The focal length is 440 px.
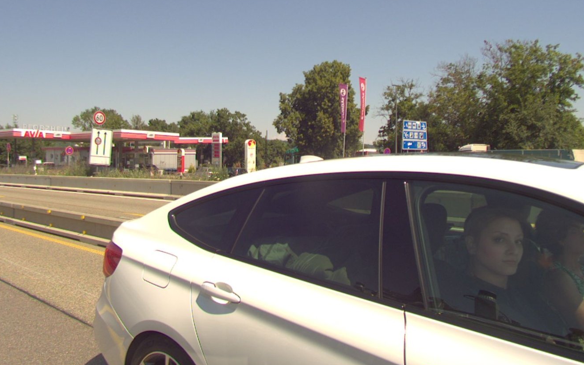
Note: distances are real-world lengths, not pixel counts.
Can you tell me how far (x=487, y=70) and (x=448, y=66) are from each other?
8309 millimetres

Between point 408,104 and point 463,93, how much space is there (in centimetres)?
666

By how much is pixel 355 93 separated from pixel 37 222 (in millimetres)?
33906

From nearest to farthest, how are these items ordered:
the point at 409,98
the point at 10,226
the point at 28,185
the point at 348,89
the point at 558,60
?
the point at 10,226 → the point at 28,185 → the point at 348,89 → the point at 558,60 → the point at 409,98

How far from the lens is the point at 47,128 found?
50.2 metres

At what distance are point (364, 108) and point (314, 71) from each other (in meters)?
5.81

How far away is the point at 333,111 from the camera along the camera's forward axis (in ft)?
123

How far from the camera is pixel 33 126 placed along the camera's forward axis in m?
49.0

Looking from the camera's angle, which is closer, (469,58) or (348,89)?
(348,89)

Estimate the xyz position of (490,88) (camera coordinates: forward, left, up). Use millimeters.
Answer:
(44198, -19708, 9110)

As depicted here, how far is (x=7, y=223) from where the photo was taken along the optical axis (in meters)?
10.5

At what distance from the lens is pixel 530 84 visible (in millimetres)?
43451

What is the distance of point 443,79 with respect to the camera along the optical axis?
50.2 m

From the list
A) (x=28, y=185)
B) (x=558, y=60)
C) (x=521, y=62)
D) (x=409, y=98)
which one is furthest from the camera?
(x=409, y=98)

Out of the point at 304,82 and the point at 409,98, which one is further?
the point at 409,98

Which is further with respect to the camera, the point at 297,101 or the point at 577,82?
the point at 577,82

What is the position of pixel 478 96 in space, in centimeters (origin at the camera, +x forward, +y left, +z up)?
(4522, -1886, 849)

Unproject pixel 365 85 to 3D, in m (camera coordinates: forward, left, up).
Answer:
(34.58, -5.80, 7.42)

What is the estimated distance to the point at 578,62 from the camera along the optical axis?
156 feet

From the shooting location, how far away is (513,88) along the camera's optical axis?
47.7 meters

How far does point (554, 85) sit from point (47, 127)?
55978mm

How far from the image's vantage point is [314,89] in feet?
125

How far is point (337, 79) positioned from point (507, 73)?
16732 mm
